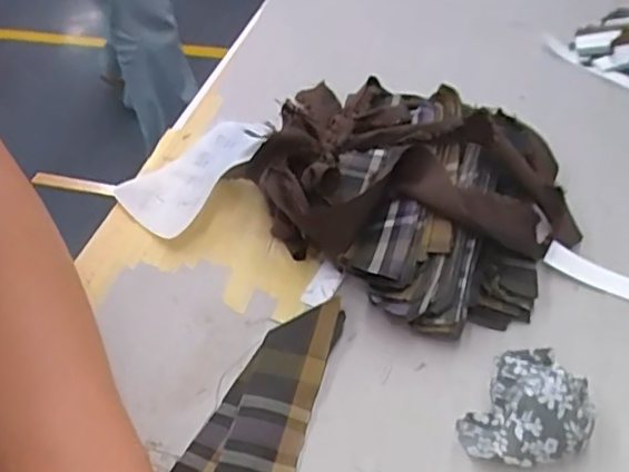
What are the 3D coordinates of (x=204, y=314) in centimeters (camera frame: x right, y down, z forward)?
(-5.7, 4.1, 33.7)

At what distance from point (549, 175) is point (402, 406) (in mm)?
177

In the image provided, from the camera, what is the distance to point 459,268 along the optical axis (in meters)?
0.333

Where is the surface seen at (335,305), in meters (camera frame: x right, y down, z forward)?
(0.011, 0.036, 0.337)

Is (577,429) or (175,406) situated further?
(175,406)

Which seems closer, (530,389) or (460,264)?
(530,389)

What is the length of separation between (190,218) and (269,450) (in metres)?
0.147

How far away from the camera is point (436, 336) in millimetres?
325

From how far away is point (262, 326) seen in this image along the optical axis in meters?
0.331

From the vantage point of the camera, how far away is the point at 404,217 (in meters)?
0.350

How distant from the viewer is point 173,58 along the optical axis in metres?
1.293

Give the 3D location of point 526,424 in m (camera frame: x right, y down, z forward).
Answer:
(0.087, 0.078, 0.269)

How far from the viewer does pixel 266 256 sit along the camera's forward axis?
36.9 centimetres

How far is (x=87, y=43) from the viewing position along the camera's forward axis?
189.6cm

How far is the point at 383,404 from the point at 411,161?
0.450 feet

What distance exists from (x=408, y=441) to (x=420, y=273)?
8.3 cm

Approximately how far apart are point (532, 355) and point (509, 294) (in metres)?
0.058

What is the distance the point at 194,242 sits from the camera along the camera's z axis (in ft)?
1.214

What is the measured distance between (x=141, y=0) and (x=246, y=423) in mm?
1118

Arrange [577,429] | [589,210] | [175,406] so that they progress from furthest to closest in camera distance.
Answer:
[589,210], [175,406], [577,429]

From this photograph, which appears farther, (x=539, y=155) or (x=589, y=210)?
(x=589, y=210)

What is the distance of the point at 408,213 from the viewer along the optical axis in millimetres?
352

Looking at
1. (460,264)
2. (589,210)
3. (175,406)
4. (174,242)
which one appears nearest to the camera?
(175,406)
